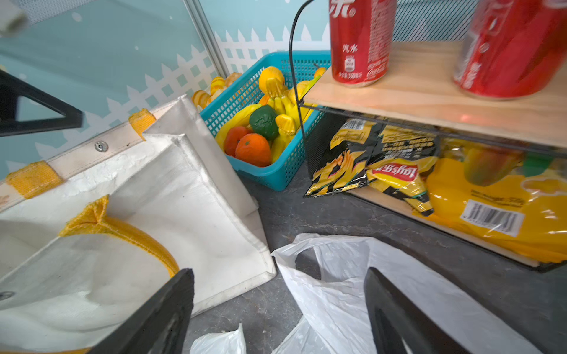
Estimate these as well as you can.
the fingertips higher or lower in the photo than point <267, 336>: higher
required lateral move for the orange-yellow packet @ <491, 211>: right
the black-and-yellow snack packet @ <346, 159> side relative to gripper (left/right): right
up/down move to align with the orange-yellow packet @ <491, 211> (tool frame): down by 0.041 m
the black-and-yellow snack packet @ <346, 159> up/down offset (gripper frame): down by 0.032 m
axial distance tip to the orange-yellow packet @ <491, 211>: 0.101 m
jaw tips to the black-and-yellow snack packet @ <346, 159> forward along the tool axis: 0.204 m
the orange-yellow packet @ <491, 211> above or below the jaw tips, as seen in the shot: above
